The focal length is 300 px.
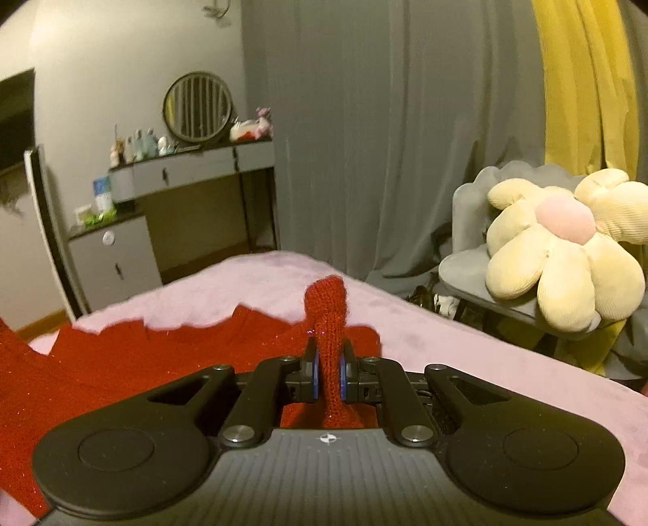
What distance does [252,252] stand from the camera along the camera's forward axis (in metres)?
2.058

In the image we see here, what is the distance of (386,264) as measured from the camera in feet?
4.176

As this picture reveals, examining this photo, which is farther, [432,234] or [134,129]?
[134,129]

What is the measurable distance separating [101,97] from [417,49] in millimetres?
1571

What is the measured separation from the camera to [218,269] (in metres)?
0.598

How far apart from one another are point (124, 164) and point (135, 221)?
0.913 feet

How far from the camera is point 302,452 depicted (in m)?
0.051

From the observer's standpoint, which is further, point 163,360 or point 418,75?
point 418,75

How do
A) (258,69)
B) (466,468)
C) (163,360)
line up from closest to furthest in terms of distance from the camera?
(466,468), (163,360), (258,69)

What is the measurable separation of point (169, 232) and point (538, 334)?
1.852 meters

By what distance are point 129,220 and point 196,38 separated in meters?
1.222

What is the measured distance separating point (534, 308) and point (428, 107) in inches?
29.24

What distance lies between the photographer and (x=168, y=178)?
1.230 meters

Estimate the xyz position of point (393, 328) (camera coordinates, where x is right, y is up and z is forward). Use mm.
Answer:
(88, -78, 411)

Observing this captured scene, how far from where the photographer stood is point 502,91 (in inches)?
29.95

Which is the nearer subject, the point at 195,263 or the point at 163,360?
the point at 163,360

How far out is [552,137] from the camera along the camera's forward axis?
739mm

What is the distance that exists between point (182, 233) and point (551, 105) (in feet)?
6.458

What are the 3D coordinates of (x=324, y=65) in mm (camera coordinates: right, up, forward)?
(-26, 918, 1113)

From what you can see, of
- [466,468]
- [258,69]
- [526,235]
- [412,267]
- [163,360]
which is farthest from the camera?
[258,69]

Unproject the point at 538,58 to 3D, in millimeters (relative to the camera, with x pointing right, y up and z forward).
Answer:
(695, 718, 634)

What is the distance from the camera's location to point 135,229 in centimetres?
116.5

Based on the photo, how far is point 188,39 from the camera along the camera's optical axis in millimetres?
1269
